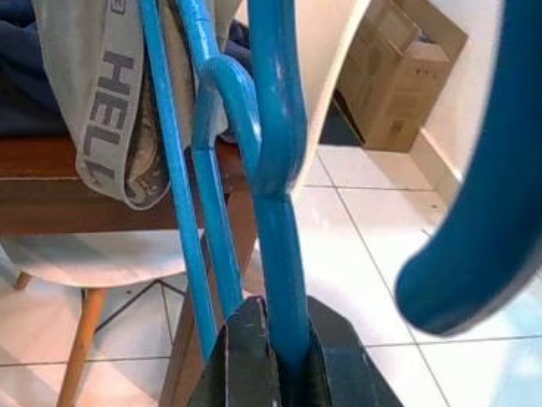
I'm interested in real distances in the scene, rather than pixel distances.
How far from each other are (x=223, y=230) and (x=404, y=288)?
85 mm

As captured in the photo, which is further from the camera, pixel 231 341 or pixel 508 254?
pixel 231 341

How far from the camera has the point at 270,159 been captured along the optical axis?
81mm

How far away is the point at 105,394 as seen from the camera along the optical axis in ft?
3.267

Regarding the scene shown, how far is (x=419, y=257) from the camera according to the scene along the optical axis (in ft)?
0.200

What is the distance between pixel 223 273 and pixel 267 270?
0.179 ft

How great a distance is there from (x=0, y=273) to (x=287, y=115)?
3.786 feet

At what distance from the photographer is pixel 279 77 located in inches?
3.11

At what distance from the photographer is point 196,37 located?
14.1cm

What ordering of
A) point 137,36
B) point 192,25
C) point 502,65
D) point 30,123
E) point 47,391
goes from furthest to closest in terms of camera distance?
point 47,391 > point 30,123 > point 137,36 > point 192,25 > point 502,65

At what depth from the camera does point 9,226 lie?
0.436 meters

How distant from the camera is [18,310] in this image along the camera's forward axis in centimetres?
105.8

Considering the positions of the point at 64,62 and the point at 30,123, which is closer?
the point at 64,62

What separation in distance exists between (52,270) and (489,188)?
28.88 inches

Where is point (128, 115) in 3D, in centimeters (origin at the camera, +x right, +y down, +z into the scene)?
(-5.8, -3.5, 24.2)

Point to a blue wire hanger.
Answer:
[274, 106]

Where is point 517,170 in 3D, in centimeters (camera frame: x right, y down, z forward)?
(2.0, -0.3, 5.0)

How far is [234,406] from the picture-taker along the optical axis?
0.242 ft
